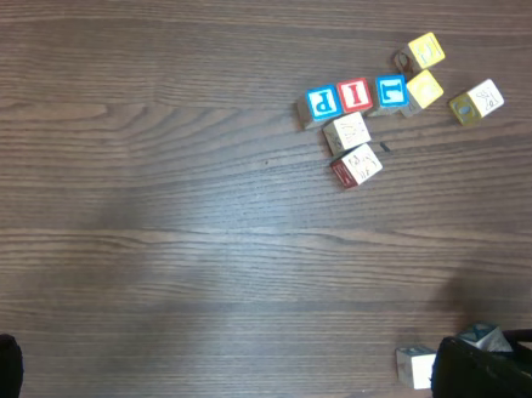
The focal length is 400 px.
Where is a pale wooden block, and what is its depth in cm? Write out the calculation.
Pixel: (345, 132)
Opposite edges: (328, 142), (364, 124)
Size in pixels = √((364 - 328)² + (142 - 124)²) = 40 px
True size ≈ 3.7 cm
Depth = focal length × true size / size in pixels = 400 × 3.7 / 40 = 37.0 cm
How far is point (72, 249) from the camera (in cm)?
37.3
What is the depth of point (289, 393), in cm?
38.5
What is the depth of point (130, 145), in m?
0.385
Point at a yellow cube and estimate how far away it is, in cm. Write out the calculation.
Pixel: (423, 86)
Opposite edges: (408, 82), (427, 107)
Size in pixels = √((427 - 408)² + (107 - 82)²) = 31 px
True size ≈ 3.1 cm
Depth = focal length × true size / size in pixels = 400 × 3.1 / 31 = 40.0 cm
